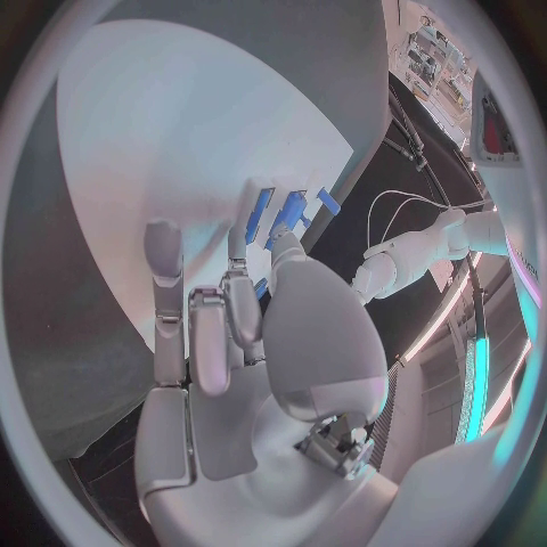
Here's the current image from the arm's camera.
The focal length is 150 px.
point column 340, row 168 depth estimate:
252 mm
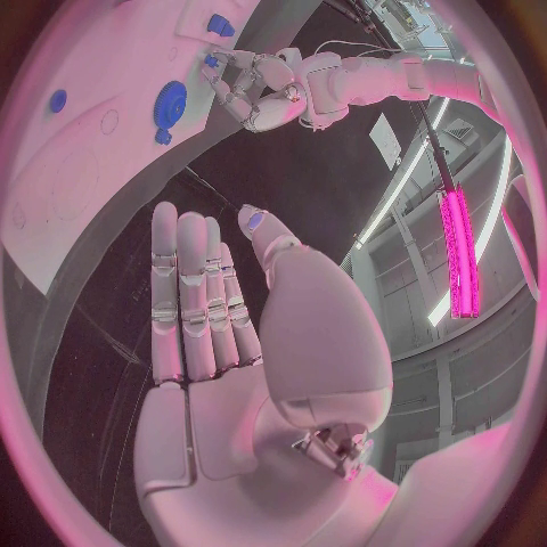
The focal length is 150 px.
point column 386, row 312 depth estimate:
2191 mm
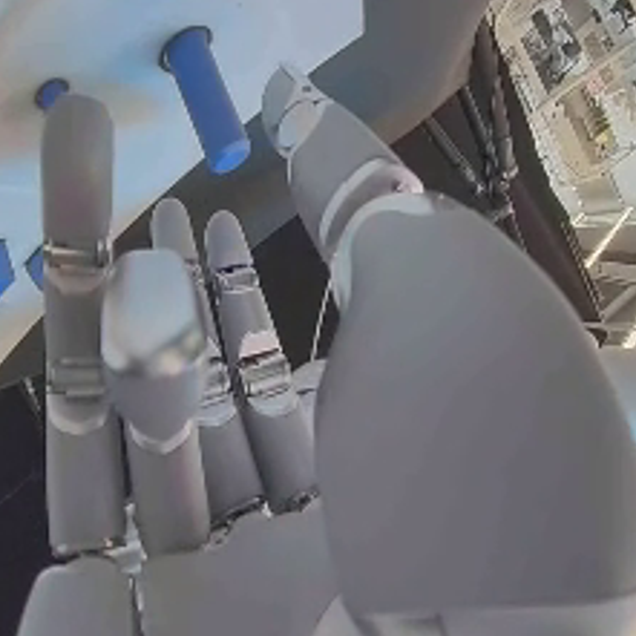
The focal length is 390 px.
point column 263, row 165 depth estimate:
328 mm
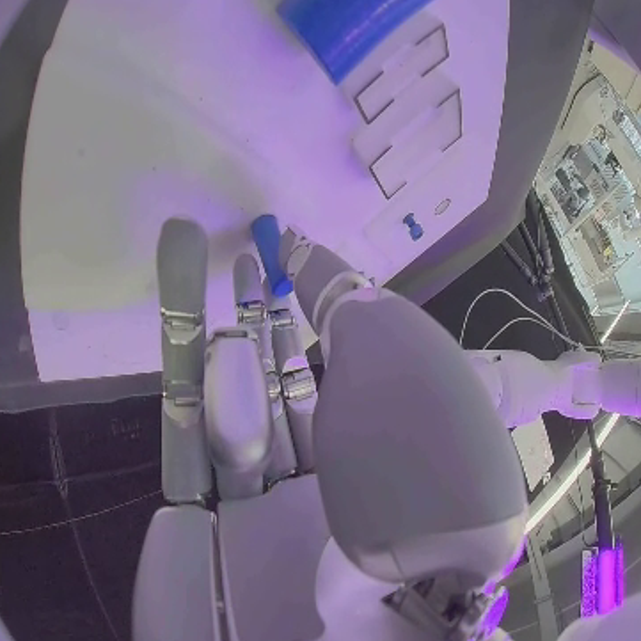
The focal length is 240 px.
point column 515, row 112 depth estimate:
148 mm
